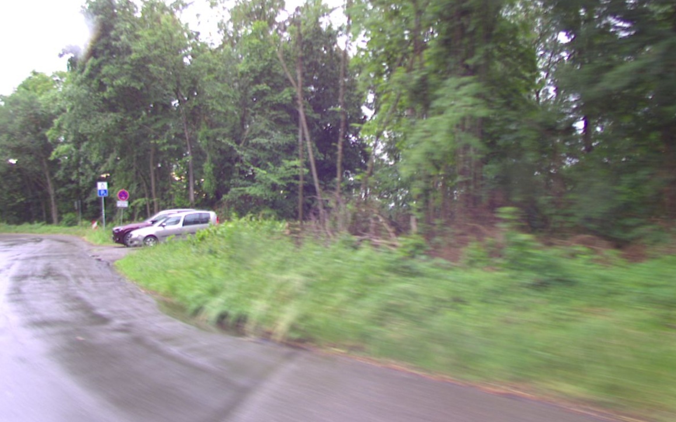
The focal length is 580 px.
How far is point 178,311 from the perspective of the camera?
444 inches

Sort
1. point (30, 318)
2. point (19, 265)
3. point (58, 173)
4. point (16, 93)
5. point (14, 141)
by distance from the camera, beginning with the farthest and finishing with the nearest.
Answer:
1. point (16, 93)
2. point (58, 173)
3. point (14, 141)
4. point (19, 265)
5. point (30, 318)

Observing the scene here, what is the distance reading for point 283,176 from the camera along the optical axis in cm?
3603

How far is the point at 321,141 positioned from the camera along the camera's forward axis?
43.8m

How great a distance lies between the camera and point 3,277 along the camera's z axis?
54.1 ft

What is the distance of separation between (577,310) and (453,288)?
6.31 feet

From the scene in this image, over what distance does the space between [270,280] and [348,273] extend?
4.77 ft

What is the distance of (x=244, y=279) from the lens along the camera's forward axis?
35.2 ft

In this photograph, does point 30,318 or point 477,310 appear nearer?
point 477,310

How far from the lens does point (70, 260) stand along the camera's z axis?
2228 cm

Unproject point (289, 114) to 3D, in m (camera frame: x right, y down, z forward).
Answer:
(-3.60, -6.93, 43.00)

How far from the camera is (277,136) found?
38236 millimetres

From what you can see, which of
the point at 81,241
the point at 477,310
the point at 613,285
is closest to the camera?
the point at 613,285

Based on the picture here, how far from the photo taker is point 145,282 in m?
13.9

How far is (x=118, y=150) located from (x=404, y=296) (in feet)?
132

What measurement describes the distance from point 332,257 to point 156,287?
421cm

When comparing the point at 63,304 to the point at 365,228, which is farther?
the point at 365,228

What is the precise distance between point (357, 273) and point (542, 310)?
11.9ft

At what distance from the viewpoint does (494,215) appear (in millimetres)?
13062

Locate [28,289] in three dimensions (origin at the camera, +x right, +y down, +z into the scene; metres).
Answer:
(-7.62, 1.87, 13.92)

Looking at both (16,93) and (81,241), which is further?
(16,93)

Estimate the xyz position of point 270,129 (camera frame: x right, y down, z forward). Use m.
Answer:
(-4.56, -5.38, 39.13)

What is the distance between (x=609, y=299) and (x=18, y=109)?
191ft
